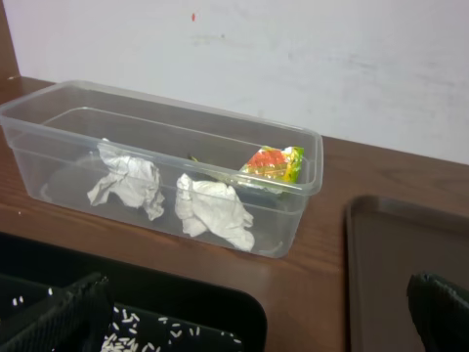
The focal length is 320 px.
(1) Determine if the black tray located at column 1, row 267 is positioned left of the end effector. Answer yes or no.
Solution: Yes.
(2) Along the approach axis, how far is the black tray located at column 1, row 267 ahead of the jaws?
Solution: 0.126 m.
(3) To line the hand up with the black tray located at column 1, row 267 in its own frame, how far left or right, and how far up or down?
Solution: Left by 0.210 m; down by 0.107 m.
